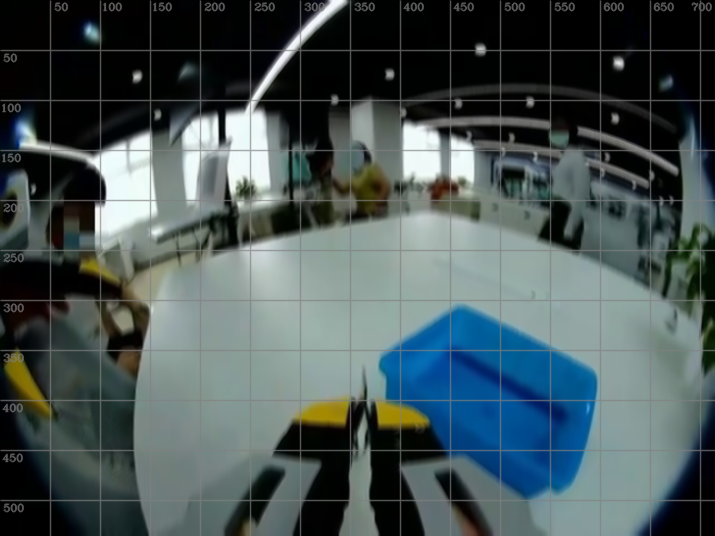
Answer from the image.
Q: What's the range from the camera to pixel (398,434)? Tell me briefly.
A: I'd say 2.7 inches.
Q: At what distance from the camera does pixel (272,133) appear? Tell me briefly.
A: Roughly 143.3 inches from the viewpoint.
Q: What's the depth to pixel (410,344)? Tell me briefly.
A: Roughly 7.4 inches.
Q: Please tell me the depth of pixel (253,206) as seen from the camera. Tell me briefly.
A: Its depth is about 76.5 inches.
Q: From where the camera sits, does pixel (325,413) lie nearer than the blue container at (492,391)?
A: yes
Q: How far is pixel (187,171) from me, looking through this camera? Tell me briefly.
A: 119.9 inches or so.
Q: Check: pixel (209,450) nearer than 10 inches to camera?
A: yes
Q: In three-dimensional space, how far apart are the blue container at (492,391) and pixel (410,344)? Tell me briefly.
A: Roughly 3.9 inches.
